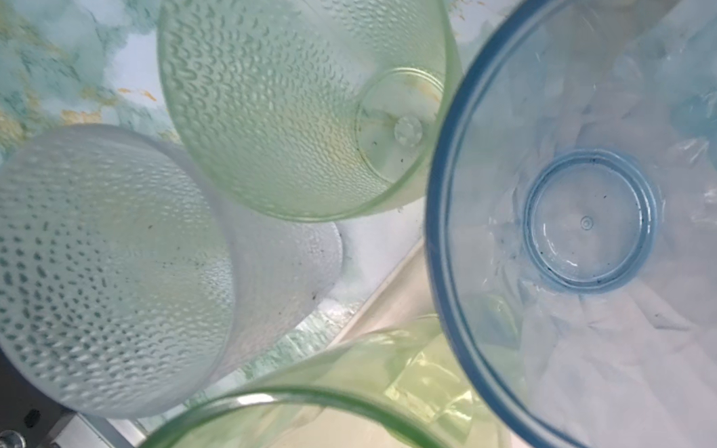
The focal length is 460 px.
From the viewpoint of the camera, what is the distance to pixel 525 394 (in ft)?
0.24

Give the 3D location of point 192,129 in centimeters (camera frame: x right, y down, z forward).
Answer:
(-4.1, -2.2, 14.5)

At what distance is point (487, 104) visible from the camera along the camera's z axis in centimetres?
7.4

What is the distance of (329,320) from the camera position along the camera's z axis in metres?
0.24

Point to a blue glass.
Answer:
(687, 205)

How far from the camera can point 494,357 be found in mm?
75

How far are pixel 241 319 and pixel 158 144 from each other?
0.05 m

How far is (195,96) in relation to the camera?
0.480 ft

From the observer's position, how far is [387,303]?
224 millimetres

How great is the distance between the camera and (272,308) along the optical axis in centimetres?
16.1

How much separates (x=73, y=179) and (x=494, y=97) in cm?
13.1

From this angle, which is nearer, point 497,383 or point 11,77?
point 497,383

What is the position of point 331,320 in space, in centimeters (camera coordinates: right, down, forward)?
(-1.2, 4.5, 23.8)

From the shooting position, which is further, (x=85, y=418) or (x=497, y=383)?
(x=85, y=418)

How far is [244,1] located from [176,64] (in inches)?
0.96

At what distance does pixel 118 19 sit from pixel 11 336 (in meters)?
0.16

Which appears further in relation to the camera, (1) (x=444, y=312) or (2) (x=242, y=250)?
(2) (x=242, y=250)

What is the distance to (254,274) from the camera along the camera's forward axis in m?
0.15
